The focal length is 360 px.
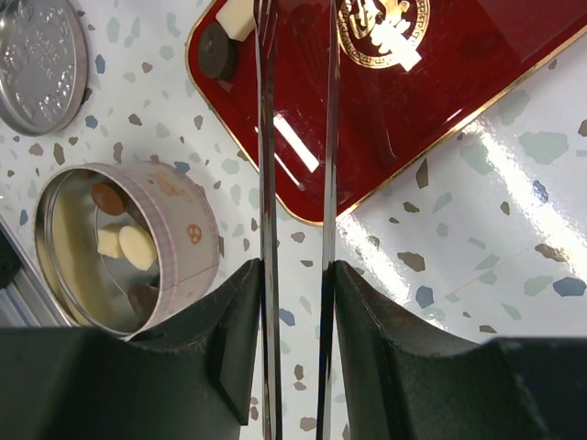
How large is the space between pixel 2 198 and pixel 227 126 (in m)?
0.325

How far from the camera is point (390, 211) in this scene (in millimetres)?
239

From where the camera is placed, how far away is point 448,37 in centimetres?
20.6

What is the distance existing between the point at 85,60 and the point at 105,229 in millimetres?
149

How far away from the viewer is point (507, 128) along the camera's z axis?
0.204 metres

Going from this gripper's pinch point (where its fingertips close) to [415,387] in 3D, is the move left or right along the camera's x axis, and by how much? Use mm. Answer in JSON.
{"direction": "right", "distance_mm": 18}

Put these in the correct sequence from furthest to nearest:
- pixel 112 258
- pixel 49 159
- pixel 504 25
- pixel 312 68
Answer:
1. pixel 49 159
2. pixel 112 258
3. pixel 312 68
4. pixel 504 25

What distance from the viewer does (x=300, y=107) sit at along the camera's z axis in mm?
247

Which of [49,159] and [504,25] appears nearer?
[504,25]

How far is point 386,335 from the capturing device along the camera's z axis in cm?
7.2

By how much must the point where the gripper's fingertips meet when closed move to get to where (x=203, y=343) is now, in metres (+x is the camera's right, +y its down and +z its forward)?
(-0.016, 0.003, -0.085)

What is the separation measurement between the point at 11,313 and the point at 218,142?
0.362m

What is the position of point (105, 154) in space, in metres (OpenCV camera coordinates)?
(-0.178, -0.065, 0.328)

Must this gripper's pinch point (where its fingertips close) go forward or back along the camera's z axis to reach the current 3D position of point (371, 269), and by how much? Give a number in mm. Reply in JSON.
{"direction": "forward", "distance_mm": 102}

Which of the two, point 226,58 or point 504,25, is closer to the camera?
point 504,25

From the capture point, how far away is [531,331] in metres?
0.219

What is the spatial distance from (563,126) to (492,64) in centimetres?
5.1

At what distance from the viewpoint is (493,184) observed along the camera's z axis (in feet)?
0.698

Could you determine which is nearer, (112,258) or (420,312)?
(420,312)

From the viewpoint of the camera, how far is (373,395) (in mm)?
70

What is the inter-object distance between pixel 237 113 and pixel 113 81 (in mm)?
132

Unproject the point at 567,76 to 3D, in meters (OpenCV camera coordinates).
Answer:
(0.142, -0.079, 0.190)

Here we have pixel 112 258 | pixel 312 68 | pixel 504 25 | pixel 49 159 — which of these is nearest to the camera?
pixel 504 25

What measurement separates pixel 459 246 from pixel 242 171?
16.2 cm

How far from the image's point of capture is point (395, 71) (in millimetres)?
220

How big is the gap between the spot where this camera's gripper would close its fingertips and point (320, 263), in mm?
117

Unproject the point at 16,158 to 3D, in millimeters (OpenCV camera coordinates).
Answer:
(-301, -72, 378)
